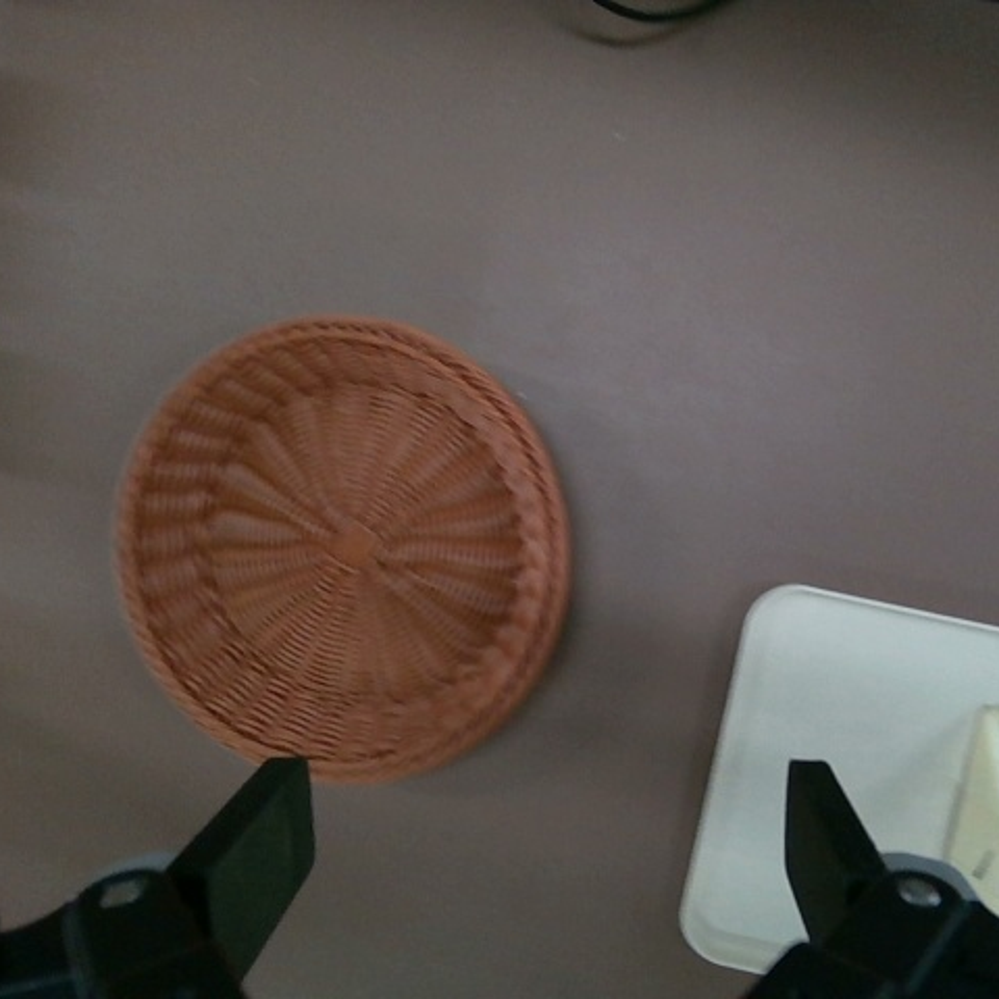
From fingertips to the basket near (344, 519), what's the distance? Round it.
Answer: 42 centimeters.
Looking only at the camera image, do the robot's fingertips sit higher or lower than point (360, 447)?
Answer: Lower.
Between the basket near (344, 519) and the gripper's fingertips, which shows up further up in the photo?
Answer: The basket near (344, 519).
